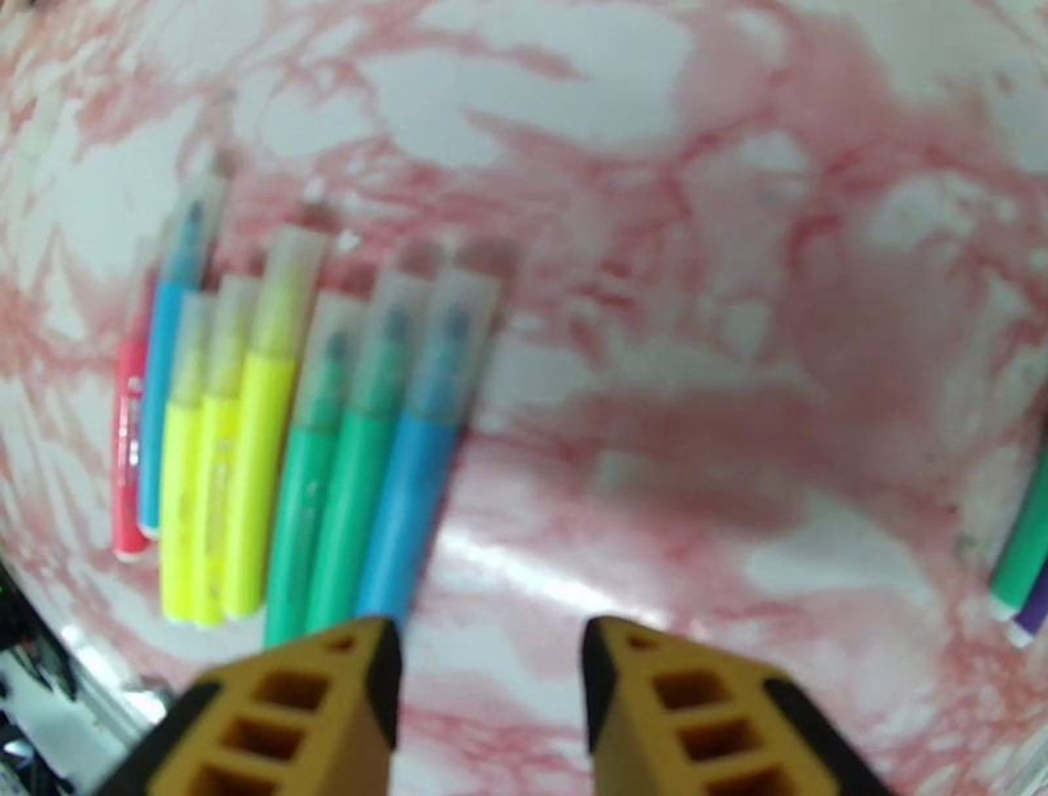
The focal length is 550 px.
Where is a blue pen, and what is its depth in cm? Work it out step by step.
Position in the image: (464, 305)
Opposite edges: (395, 437), (454, 452)
Size in the image = √((454 − 395)² + (452 − 437)²) = 61 px
Physical size ≈ 1.5 cm
Distance = focal length × physical size ÷ size in the image = 550 × 1.5 ÷ 61 = 13.5 cm
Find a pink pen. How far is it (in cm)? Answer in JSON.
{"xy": [129, 542], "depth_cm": 17.7}
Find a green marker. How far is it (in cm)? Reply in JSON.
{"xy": [398, 305], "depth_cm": 13.8}
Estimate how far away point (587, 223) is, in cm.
12.3
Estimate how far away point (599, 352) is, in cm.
12.7
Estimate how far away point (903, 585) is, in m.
0.11
